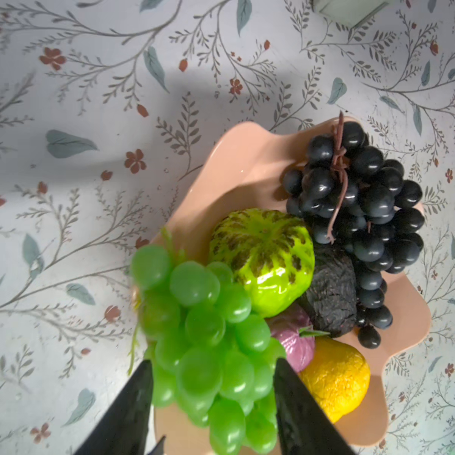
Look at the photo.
Which half of the photo, left or right, would you crop off to get rid of the dark wrinkled avocado at (x=327, y=300)? right
If this picture were rotated 90 degrees clockwise, which of the dark wrinkled avocado at (x=327, y=300) or the yellow fruit at (x=337, y=376) would be further left? the yellow fruit
